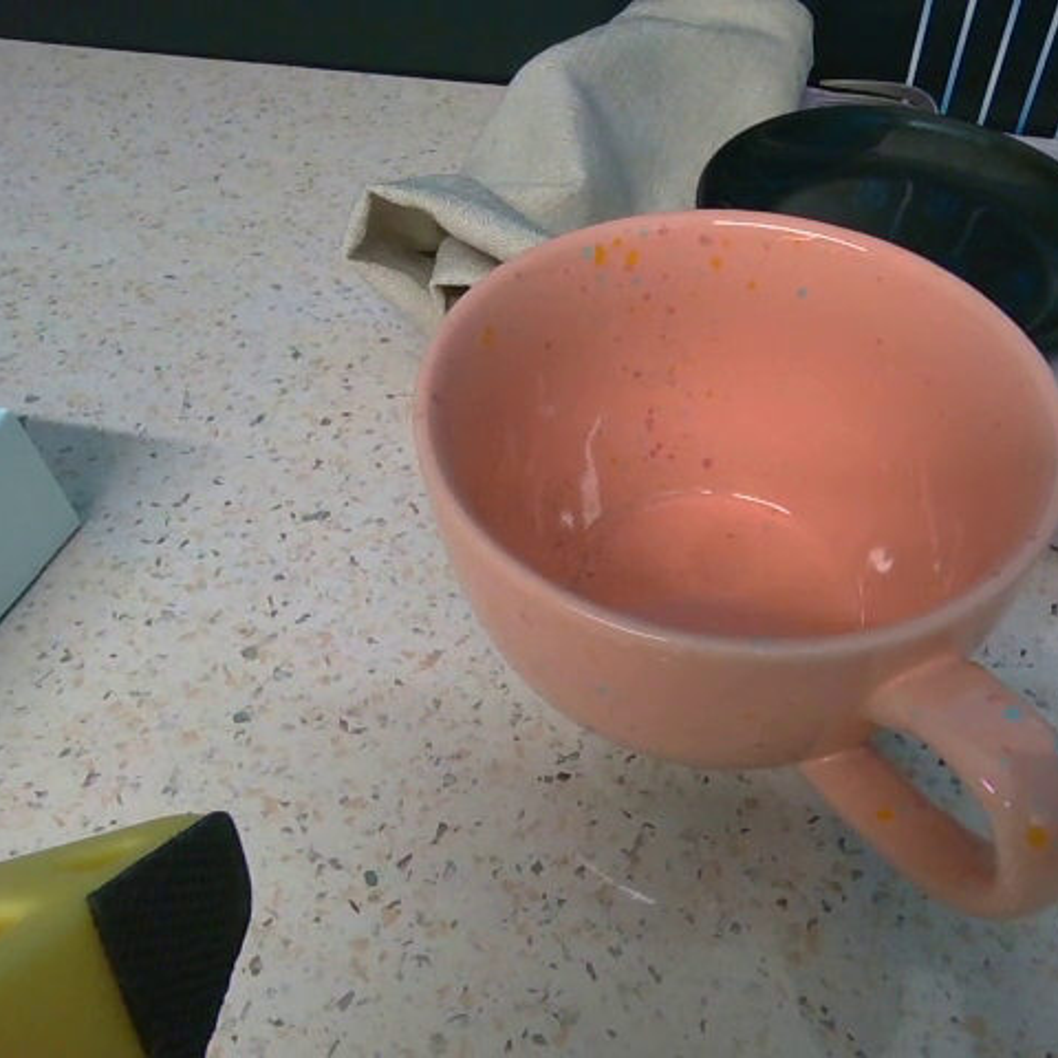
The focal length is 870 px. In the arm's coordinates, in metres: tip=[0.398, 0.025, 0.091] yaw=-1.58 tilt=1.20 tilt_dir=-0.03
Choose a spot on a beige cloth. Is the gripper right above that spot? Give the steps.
Beige cloth: at (607, 131)
Where the gripper would land: (643, 1039)
Offset right in the image ≈ -0.014 m
Offset up in the image ≈ 0.267 m
Image right, in the arm's axes = (cos(yaw), sin(yaw)) = (cos(-1.58), sin(-1.58)) = (-0.009, -1.000)
Image up, in the arm's axes = (-sin(yaw), cos(yaw)) = (1.000, -0.009)
Move = offset right × image right + offset up × image up = -0.014 × (-0.009, -1.000) + 0.267 × (1.000, -0.009) = (0.267, 0.012) m
Goal = tip + move = (0.398, 0.025) + (0.267, 0.012) = (0.665, 0.037) m
Distance to move = √(0.267² + 0.012²) = 0.267 m
Lined up (within 0.02 m)? 0.267 ≥ 0.02, so no
